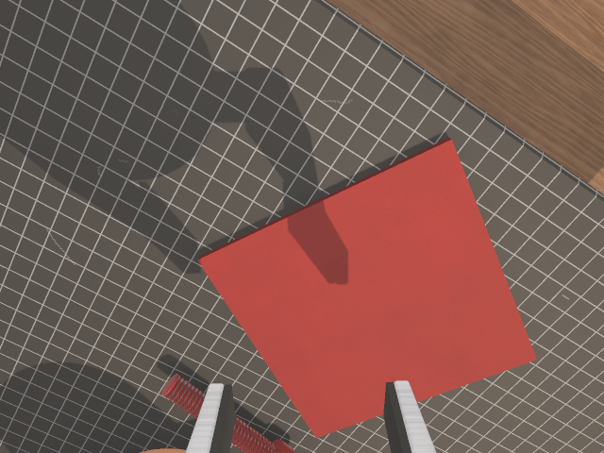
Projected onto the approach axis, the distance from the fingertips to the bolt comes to 3.3 cm.
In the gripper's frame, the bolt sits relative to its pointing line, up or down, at 5.2 cm down.
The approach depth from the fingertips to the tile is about 4.0 cm.
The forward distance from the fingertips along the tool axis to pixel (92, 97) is 4.9 cm.
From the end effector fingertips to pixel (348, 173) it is 7.4 cm.
